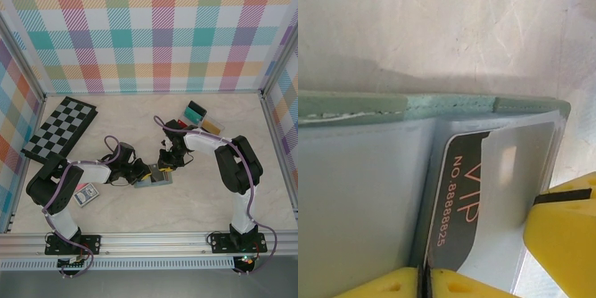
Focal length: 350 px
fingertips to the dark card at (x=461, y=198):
1 inch
